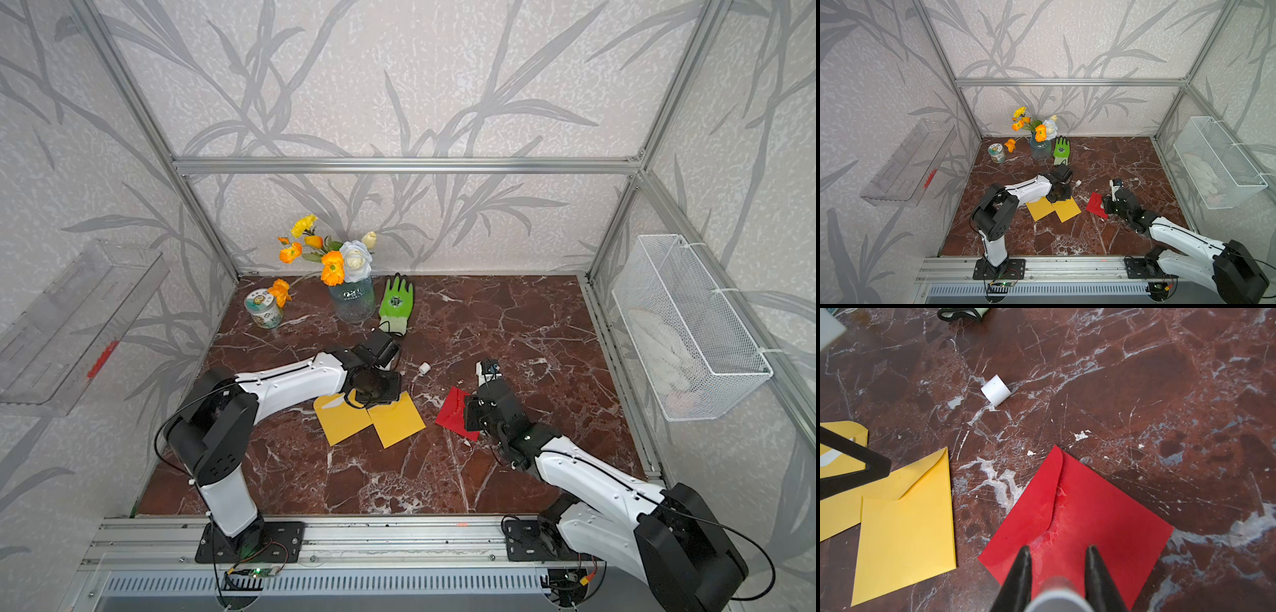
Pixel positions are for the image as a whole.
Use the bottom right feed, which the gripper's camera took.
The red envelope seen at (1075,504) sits 17.4 centimeters from the camera.
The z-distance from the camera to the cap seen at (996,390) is 21.8 centimeters.
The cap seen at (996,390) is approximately 2.3 centimeters in width.
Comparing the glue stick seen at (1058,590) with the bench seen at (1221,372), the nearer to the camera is the glue stick.
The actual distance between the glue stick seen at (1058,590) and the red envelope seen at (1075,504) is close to 10.4 centimeters.
